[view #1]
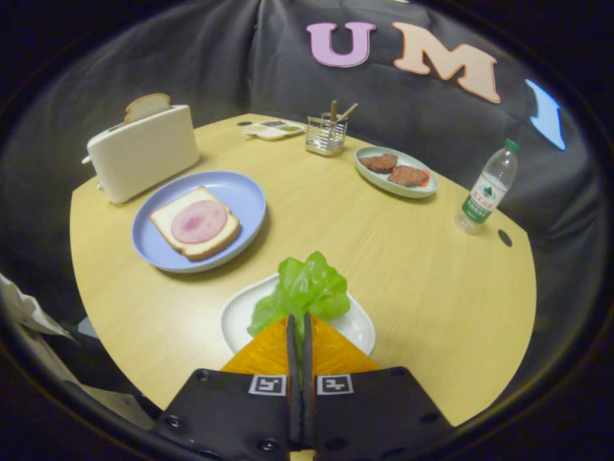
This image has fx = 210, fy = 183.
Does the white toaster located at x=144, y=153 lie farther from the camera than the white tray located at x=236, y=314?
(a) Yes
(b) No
(a)
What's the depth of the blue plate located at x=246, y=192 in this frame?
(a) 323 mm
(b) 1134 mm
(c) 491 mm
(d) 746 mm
(a)
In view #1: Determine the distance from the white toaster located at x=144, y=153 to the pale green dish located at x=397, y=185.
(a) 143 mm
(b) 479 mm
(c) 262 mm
(b)
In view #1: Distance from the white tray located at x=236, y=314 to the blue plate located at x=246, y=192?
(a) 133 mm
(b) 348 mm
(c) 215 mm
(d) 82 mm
(c)
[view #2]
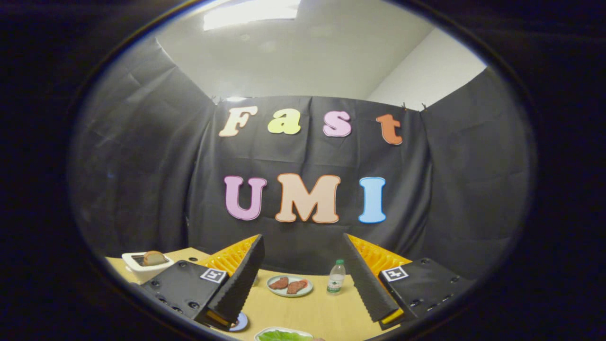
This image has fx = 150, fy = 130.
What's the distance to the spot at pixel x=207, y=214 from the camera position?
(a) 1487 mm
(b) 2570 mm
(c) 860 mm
(c)
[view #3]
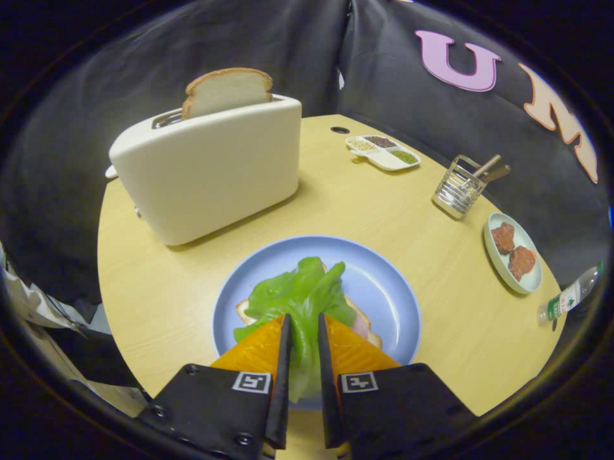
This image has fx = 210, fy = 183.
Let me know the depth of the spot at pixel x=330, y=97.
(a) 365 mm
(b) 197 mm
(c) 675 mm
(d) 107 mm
(c)
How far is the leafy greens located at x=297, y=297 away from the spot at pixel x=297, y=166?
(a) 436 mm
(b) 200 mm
(b)
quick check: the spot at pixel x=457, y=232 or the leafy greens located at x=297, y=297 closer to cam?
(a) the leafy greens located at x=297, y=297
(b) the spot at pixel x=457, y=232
(a)
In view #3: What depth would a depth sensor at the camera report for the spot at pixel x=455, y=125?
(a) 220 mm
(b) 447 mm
(b)
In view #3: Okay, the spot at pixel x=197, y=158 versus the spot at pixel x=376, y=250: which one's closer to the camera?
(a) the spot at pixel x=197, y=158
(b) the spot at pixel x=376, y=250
(a)
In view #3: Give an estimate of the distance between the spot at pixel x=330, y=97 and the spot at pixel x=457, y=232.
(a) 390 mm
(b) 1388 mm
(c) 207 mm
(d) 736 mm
(d)
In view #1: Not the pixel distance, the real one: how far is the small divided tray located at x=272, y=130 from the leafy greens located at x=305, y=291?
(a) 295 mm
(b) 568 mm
(b)
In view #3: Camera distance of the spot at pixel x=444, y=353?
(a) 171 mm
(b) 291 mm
(a)
